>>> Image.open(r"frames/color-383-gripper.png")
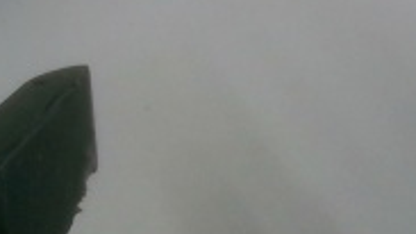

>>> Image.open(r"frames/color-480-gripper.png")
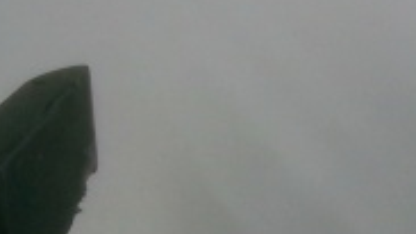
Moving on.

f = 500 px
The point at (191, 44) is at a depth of 23.0 centimetres.
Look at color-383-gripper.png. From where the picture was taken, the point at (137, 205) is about 18.8 centimetres away.
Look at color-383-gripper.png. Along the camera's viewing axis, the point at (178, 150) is 19.8 centimetres out.
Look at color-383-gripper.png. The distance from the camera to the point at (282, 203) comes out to 18.6 centimetres.
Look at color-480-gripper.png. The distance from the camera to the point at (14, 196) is 7.2 centimetres.
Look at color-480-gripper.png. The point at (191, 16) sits 23.7 centimetres from the camera.
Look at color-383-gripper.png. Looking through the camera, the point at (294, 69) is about 21.4 centimetres away.
